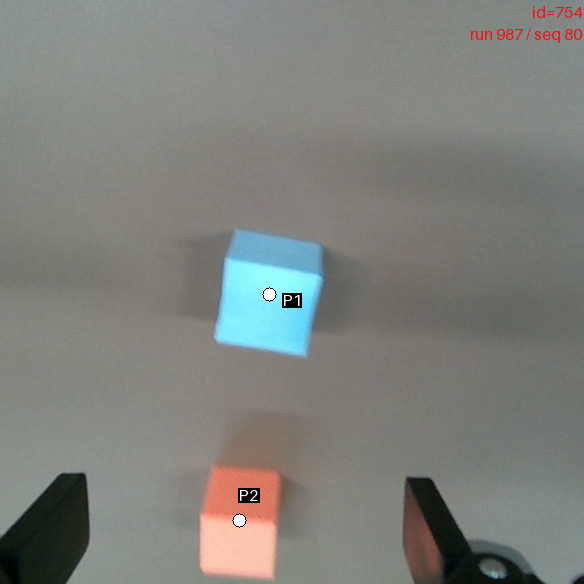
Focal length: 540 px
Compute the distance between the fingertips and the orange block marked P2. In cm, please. 29.5 cm
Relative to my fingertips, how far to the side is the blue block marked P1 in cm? 0.1 cm to the right
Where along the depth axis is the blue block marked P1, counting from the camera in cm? 34.5 cm
